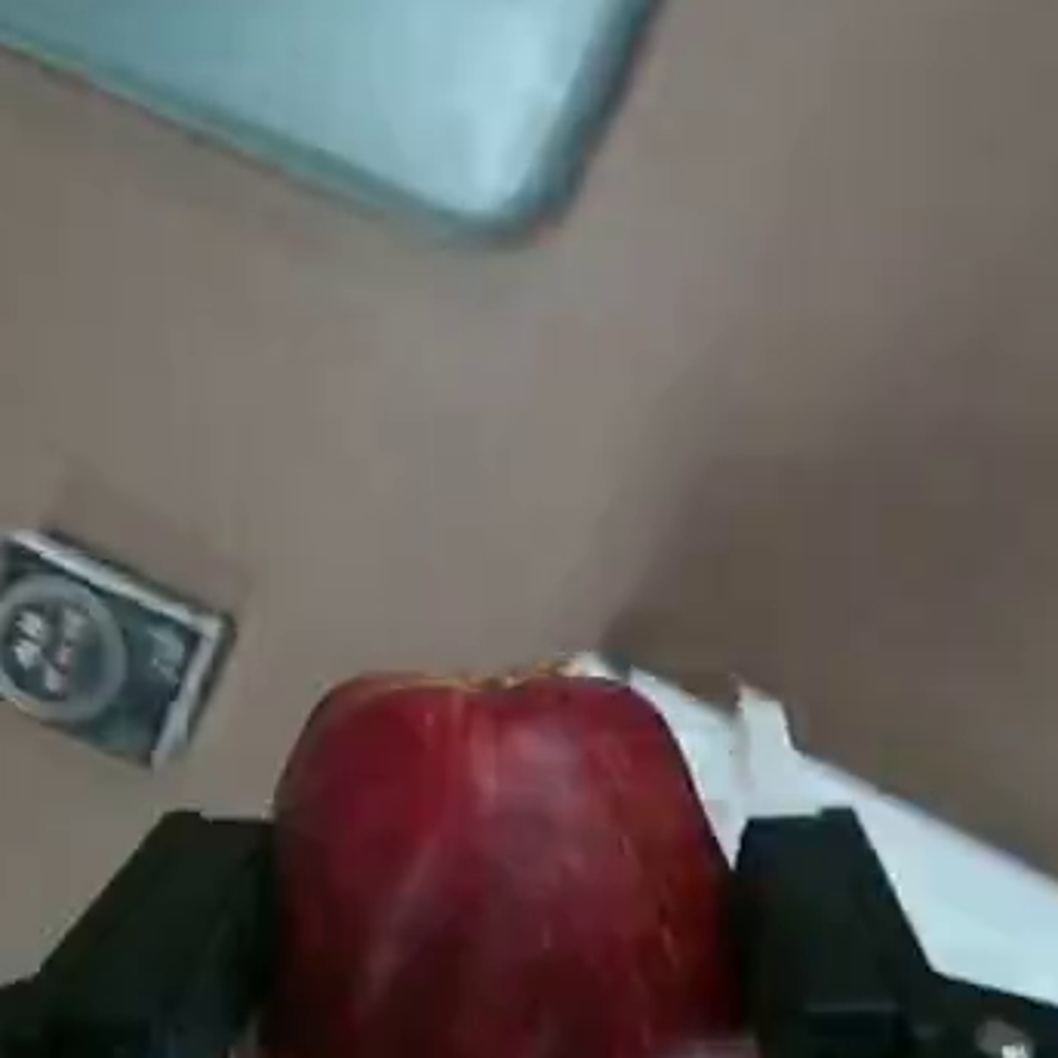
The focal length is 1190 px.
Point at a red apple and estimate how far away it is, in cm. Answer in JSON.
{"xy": [509, 1016], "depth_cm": 11.8}
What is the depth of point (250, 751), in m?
0.41
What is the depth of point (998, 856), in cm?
39.5
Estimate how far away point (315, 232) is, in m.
0.39
